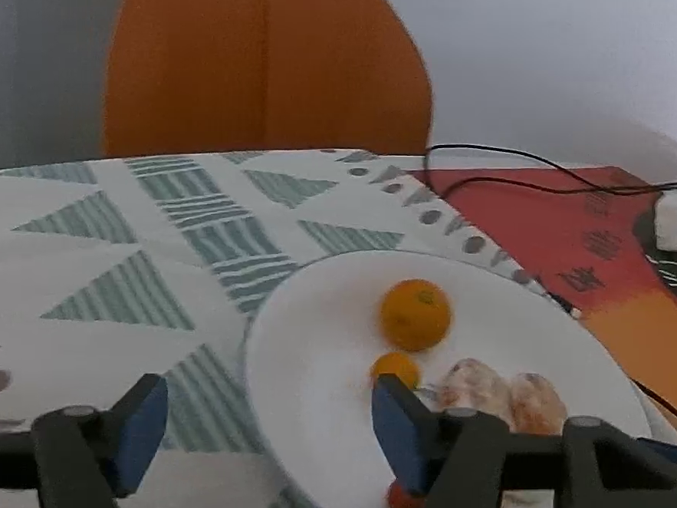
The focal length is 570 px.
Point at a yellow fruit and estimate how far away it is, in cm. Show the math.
Position in the image: (416, 315)
Opposite edges: (379, 315), (451, 315)
Span in pixels = 451 − 379 = 72 px
Physical span ≈ 3.8 cm
Depth = focal length × physical span ÷ span in pixels = 570 × 3.8 ÷ 72 = 30.1 cm
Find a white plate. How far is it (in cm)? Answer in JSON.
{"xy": [314, 346], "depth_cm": 27.1}
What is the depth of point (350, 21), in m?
0.75
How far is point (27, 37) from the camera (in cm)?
136.1
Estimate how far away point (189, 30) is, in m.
0.63
